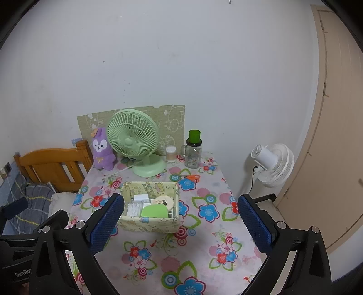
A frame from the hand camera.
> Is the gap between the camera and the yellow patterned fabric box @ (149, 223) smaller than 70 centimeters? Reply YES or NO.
YES
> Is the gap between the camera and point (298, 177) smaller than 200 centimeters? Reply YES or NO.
YES
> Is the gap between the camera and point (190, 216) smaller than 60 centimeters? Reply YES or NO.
YES
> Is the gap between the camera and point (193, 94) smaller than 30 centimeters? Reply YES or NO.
NO
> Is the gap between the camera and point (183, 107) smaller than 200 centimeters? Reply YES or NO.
YES
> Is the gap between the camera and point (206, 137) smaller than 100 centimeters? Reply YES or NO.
YES
